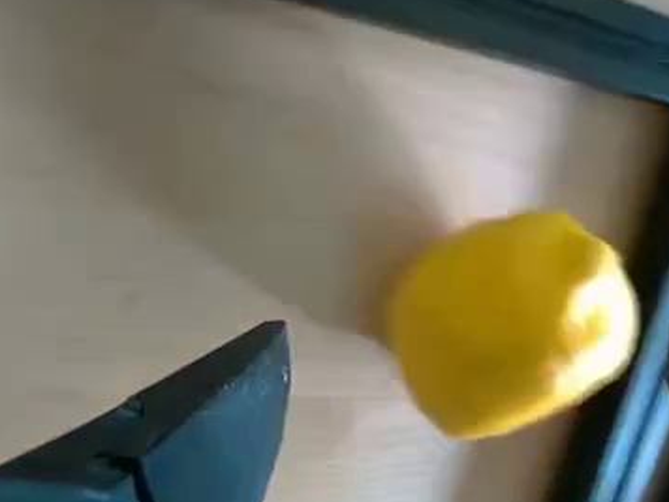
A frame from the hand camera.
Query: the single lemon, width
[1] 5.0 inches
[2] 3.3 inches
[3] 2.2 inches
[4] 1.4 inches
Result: [3]
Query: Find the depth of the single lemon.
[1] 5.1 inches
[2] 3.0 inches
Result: [1]
